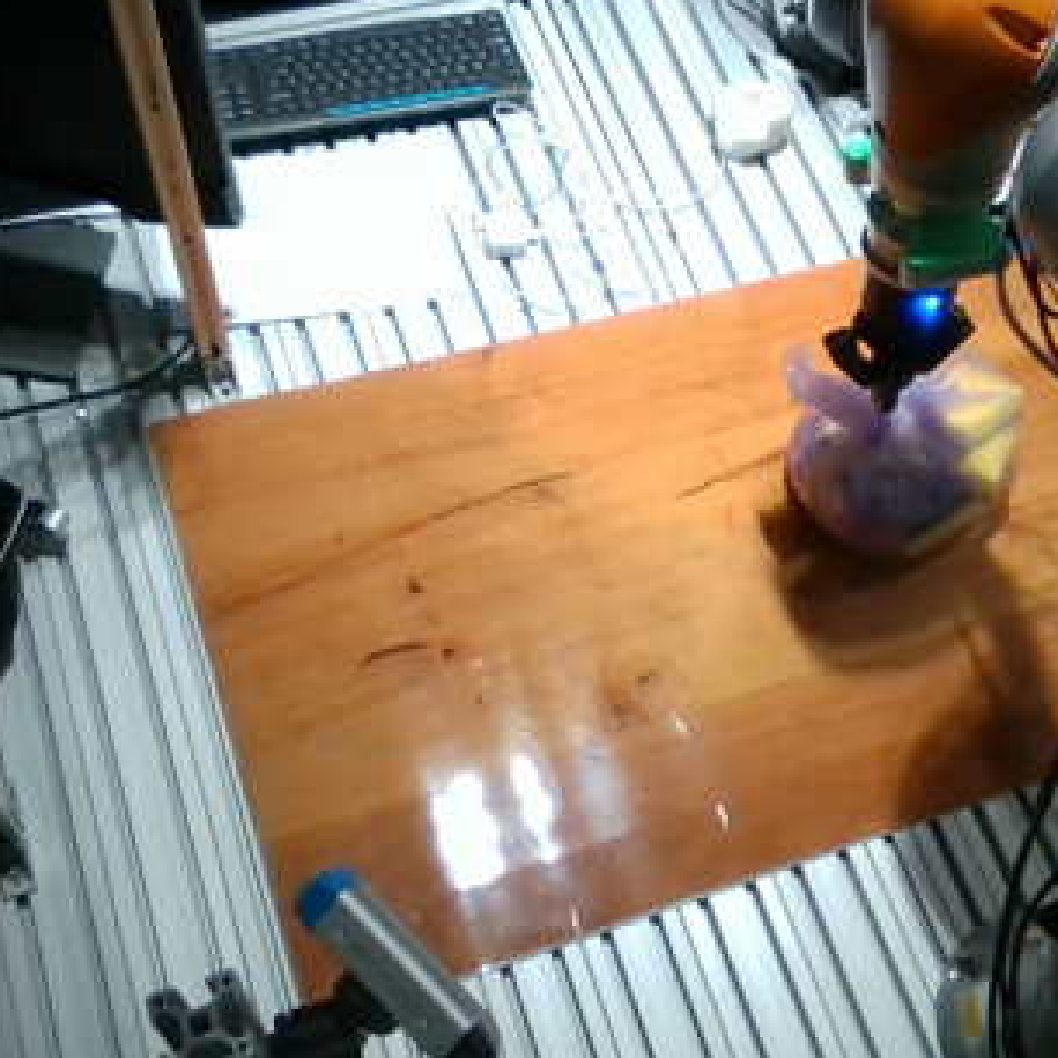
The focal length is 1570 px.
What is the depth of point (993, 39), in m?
0.986
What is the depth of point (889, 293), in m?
1.207
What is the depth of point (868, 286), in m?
1.228
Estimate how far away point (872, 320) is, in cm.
124.4
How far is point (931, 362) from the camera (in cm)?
130.6
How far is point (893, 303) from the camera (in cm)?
121.3
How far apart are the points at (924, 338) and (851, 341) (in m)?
0.059
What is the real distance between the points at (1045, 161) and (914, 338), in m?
0.369
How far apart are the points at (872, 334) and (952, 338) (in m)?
0.078
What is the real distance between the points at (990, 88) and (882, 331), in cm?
27.3
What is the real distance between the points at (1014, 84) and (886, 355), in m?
0.298
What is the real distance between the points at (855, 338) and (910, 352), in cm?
5.5
